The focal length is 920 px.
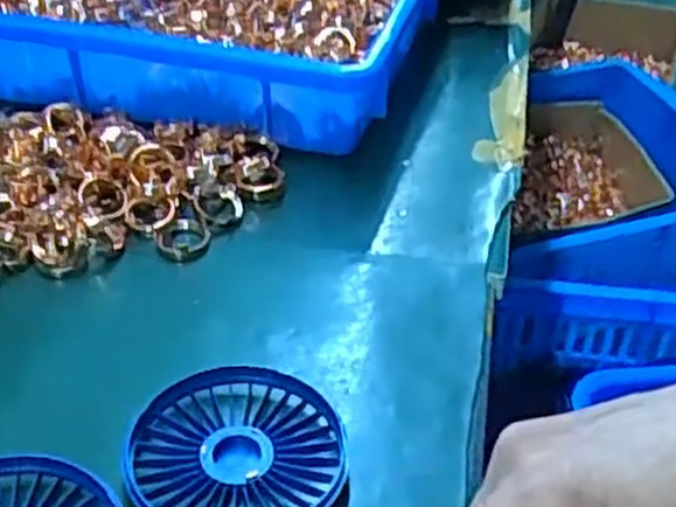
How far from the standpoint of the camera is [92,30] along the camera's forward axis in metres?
0.50

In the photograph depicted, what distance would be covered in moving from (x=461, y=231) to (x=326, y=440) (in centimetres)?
16.3

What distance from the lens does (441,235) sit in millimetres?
487

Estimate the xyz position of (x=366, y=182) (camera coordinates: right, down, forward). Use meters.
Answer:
(0.016, -0.040, 0.526)

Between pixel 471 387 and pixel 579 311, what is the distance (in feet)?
2.03

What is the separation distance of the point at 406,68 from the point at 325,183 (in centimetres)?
15.9

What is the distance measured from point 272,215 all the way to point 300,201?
20 mm

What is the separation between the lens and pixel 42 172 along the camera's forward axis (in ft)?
1.58

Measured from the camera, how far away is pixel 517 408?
101.8 cm

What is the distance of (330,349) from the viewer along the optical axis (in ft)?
1.37

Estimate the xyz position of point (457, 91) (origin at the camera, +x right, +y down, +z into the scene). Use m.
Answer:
(0.078, -0.106, 0.618)

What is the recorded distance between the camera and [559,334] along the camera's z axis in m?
1.00

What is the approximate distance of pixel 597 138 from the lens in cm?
147.8

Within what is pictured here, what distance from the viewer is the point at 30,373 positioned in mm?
388

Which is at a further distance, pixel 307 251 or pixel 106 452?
pixel 307 251

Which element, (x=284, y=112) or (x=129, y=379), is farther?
(x=284, y=112)

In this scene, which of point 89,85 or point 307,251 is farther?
point 89,85

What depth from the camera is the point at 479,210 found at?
50.3 centimetres

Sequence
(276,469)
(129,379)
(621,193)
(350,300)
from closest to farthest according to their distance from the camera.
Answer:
(276,469)
(129,379)
(350,300)
(621,193)

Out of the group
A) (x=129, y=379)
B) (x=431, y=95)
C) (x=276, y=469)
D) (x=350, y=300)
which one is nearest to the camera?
(x=276, y=469)

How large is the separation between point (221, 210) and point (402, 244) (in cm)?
9.6

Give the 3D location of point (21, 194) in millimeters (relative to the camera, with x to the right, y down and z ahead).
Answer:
(-162, -30, 466)

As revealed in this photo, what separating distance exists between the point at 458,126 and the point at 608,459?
33.4cm
